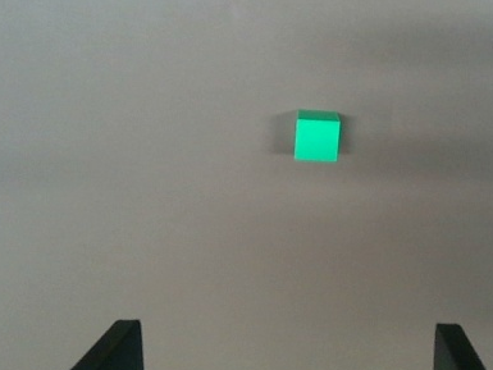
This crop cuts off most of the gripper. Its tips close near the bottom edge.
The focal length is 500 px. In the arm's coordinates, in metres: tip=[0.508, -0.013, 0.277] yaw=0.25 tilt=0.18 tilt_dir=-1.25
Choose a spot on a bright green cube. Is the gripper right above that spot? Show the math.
Bright green cube: at (318, 126)
Spot straight below the gripper: (303, 160)
Error right in the picture ≈ 0.013 m
Error up in the picture ≈ 0.029 m
Picture right, in the arm's axes = (cos(yaw), sin(yaw)) = (cos(0.25), sin(0.25)) = (0.969, 0.247)
Picture up, in the arm's axes = (-sin(yaw), cos(yaw)) = (-0.247, 0.969)
Move = error right · picture right + error up · picture up = 0.013 · (0.969, 0.247) + 0.029 · (-0.247, 0.969) = (0.005, 0.031) m
New position = tip + move = (0.508, -0.013) + (0.005, 0.031) = (0.513, 0.018) m
Distance to move = √(0.005² + 0.031²) = 0.031 m
Lined up (within 0.02 m)? 0.031 ≥ 0.02, so no
